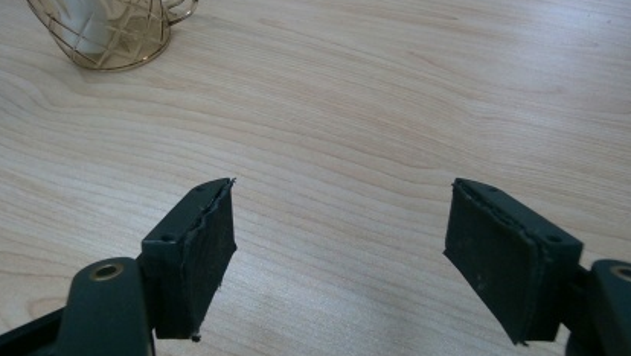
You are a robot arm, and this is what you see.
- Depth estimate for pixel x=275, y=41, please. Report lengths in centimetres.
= 24
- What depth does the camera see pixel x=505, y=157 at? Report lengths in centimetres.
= 18
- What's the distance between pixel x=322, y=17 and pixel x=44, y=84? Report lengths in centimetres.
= 20
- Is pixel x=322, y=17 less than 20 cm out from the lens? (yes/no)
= no
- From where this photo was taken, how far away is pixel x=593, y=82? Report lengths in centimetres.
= 21
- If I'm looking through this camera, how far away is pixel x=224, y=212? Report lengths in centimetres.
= 9
